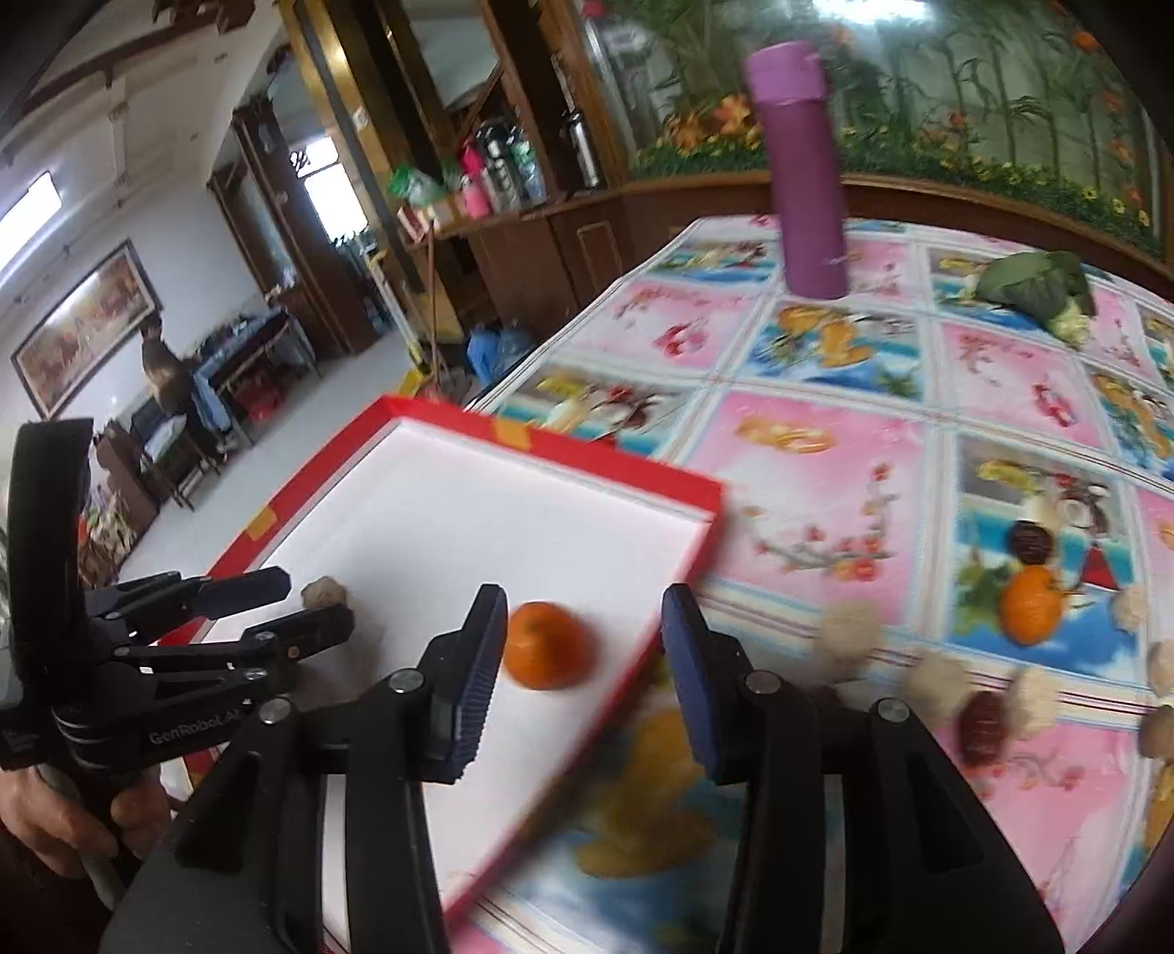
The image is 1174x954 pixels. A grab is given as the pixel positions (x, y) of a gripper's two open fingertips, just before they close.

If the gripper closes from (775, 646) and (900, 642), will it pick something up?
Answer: Yes

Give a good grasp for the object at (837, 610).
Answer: [[789, 630], [889, 675]]

